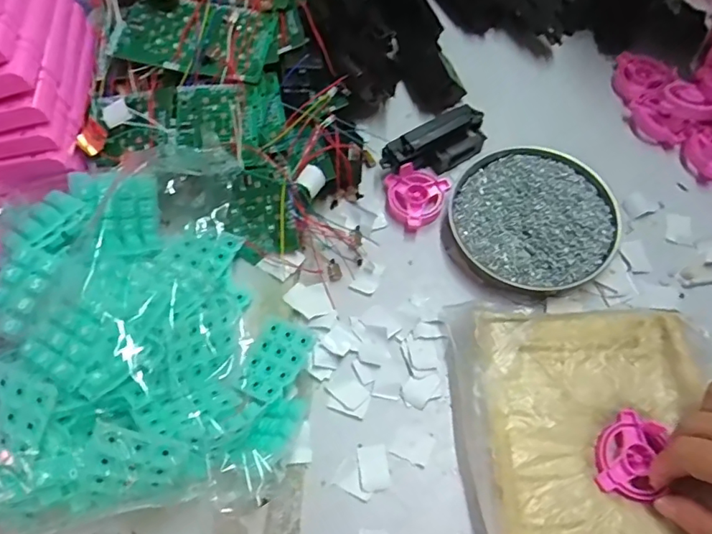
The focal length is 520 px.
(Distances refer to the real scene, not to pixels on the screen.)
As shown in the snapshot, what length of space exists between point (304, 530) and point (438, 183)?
29.4cm

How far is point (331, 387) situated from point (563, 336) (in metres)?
0.176

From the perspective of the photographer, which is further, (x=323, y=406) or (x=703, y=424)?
(x=323, y=406)

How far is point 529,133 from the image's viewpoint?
53.7cm

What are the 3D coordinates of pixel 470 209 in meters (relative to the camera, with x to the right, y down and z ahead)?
(0.100, -0.050, 0.450)

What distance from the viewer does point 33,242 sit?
1.191 ft

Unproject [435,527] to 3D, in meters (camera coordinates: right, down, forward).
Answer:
(0.053, 0.174, 0.347)

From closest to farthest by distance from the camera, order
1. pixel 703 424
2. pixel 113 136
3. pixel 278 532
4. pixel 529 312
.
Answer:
pixel 703 424 < pixel 278 532 < pixel 529 312 < pixel 113 136

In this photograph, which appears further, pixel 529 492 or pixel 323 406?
pixel 323 406

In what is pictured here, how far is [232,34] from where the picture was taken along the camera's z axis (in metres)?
0.435

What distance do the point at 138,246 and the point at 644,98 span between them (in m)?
0.467

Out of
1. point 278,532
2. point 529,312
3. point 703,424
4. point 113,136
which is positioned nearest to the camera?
point 703,424

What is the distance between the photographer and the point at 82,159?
436mm

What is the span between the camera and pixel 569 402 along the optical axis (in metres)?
0.357

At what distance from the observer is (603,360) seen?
0.366 m

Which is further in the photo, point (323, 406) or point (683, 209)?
point (683, 209)

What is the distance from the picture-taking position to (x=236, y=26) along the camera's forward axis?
444 millimetres

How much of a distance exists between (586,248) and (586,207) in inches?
1.57

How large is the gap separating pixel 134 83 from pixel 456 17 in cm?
35.0

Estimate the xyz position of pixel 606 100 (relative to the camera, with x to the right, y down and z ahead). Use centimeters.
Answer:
(24.9, -16.6, 51.3)

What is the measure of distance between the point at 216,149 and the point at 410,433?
0.882 ft

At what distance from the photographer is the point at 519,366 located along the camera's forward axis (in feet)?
1.211

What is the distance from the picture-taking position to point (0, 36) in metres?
0.361
